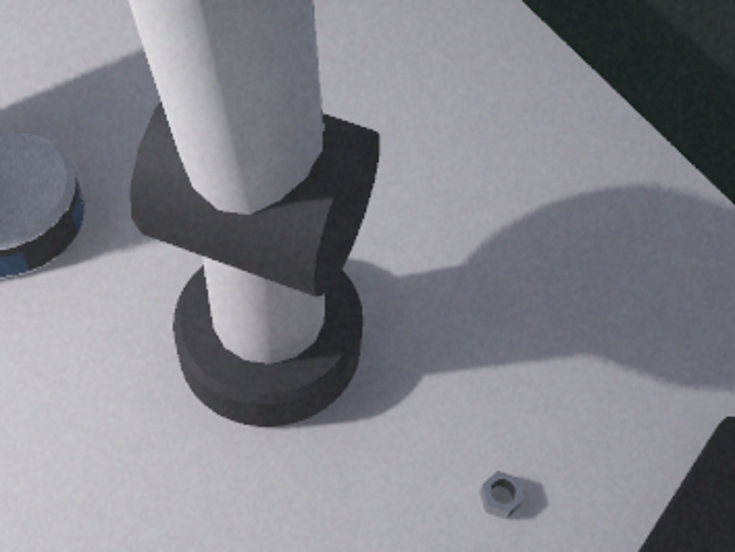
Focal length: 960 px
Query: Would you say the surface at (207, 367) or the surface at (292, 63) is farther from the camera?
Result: the surface at (207, 367)
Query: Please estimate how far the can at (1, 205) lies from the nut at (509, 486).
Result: 12.4 inches
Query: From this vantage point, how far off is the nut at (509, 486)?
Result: 19.5 inches
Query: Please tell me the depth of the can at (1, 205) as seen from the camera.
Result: 21.2 inches
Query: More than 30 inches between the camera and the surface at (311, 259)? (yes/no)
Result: no
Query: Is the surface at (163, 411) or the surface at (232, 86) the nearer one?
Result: the surface at (232, 86)
